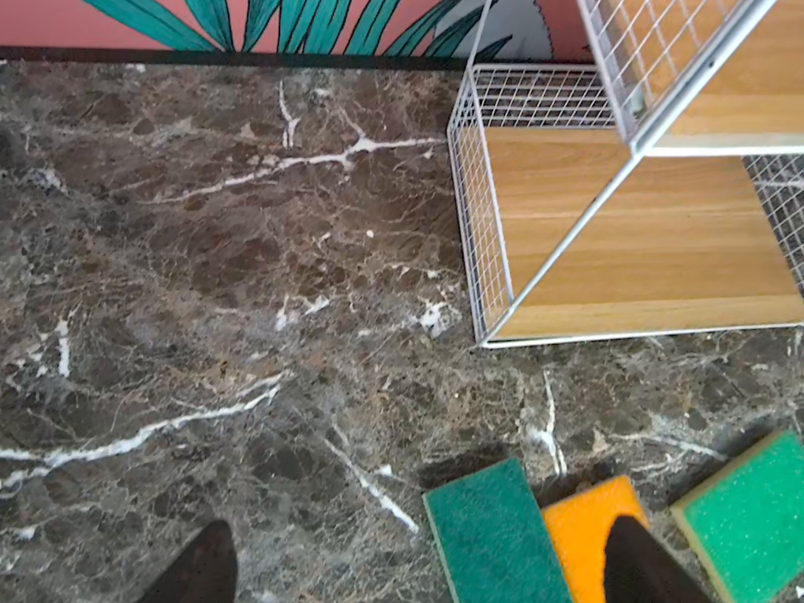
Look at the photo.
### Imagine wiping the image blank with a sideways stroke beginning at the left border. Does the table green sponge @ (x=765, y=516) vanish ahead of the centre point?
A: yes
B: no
B

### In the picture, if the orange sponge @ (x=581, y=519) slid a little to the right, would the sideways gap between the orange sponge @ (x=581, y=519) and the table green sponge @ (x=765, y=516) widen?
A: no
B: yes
A

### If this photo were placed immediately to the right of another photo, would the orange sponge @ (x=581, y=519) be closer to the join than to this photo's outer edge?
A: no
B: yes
A

